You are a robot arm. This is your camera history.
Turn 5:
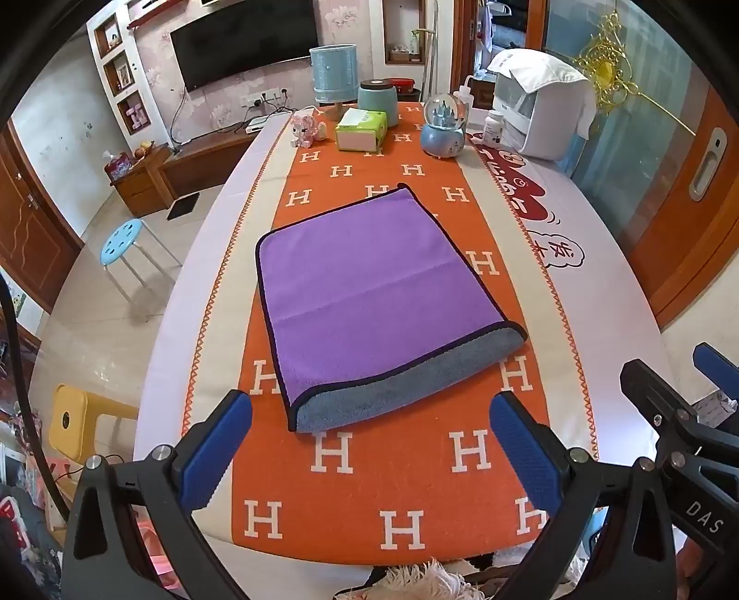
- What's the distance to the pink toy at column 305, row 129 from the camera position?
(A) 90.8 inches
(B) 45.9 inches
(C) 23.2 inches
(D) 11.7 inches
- (C)
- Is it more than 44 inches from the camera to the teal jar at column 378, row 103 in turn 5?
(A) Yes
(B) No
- (B)
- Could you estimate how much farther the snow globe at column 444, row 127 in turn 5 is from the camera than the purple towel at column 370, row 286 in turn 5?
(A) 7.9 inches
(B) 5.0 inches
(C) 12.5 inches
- (B)
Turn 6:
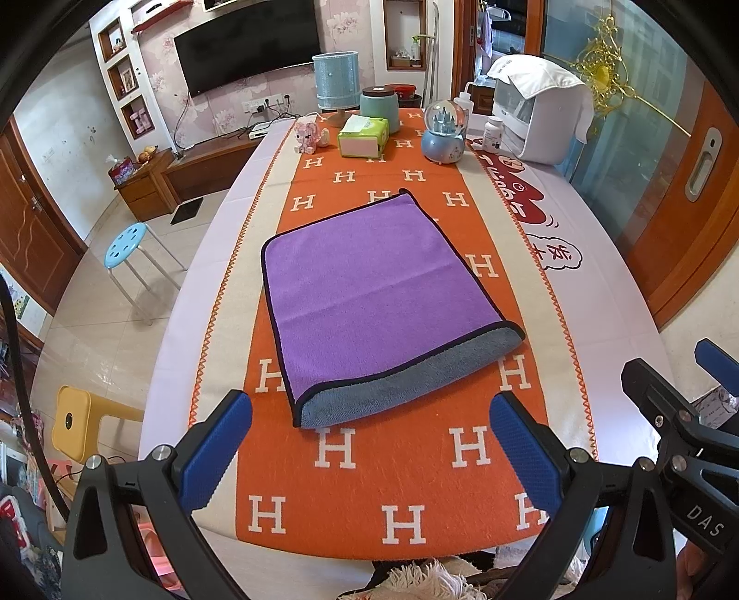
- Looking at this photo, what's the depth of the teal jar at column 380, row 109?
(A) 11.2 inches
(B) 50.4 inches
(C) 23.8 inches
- (C)
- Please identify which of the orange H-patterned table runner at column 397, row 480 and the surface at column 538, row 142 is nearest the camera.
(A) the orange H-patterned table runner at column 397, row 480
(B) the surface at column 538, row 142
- (A)
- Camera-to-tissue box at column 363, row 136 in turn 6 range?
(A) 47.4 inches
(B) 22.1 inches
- (B)
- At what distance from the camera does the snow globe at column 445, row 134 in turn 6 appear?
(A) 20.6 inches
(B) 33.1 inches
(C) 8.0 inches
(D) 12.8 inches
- (A)
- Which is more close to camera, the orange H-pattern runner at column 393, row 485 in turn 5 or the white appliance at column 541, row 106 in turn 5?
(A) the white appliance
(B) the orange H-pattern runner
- (B)
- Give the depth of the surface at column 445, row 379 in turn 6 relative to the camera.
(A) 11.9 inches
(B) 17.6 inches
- (A)
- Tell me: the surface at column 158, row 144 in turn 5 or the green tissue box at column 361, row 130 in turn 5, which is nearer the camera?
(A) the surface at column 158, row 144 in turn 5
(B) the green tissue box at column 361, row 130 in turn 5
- (B)
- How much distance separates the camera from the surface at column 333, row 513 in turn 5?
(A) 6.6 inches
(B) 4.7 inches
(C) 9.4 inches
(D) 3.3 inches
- (C)
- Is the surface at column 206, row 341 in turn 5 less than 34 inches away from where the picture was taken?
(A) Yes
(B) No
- (A)
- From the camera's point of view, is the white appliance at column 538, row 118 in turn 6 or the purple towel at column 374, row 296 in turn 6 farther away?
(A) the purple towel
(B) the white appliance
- (B)
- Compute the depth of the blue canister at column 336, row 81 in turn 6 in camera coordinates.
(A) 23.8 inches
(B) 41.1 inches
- (A)
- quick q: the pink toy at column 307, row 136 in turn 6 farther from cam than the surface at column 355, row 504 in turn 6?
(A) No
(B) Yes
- (B)
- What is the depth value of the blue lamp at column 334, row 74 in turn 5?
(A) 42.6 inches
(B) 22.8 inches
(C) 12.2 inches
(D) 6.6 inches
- (B)
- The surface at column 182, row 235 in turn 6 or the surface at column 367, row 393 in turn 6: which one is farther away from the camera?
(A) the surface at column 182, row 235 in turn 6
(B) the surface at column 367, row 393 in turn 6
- (A)
